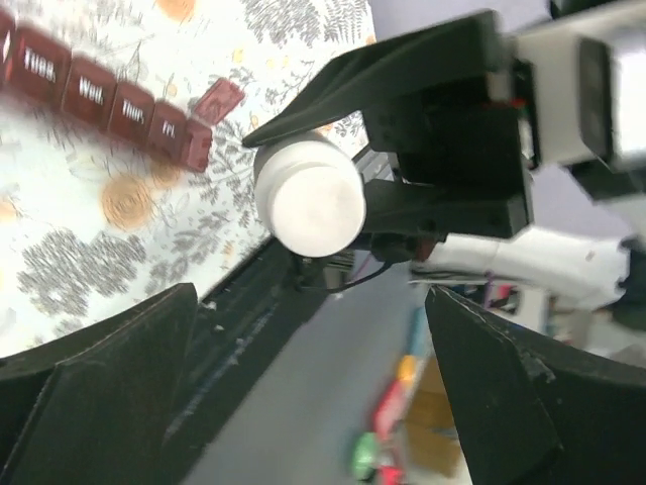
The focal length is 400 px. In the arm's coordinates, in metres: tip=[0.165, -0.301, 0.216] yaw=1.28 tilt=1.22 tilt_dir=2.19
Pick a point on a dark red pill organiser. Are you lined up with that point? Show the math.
Dark red pill organiser: at (59, 80)
Going straight down, the gripper lands at: (51, 266)
Error right in the picture ≈ -0.008 m (measured in the arm's xy plane; from this camera angle, the point appears right of the landing spot)
Error up in the picture ≈ 0.109 m
Picture right, in the arm's axes = (cos(yaw), sin(yaw)) = (cos(1.28), sin(1.28)) = (0.287, 0.958)
Picture up, in the arm's axes = (-sin(yaw), cos(yaw)) = (-0.958, 0.287)
Move = error right × picture right + error up × picture up = -0.008 × (0.287, 0.958) + 0.109 × (-0.958, 0.287) = (-0.107, 0.024) m
Target = tip + move = (0.165, -0.301) + (-0.107, 0.024) = (0.058, -0.277) m
Distance to move = √((-0.107)² + 0.024²) = 0.110 m
Lined up (within 0.02 m)? 0.110 ≥ 0.02, so no
